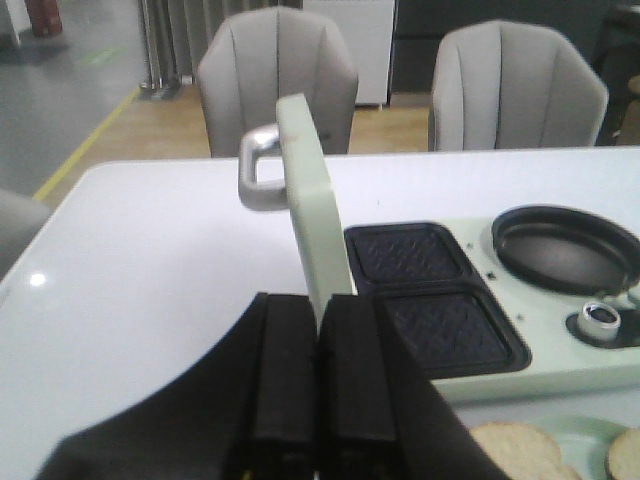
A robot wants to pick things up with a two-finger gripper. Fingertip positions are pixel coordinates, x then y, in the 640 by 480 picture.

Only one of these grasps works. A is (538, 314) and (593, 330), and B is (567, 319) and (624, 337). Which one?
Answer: B

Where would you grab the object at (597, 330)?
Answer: [[564, 315], [628, 338]]

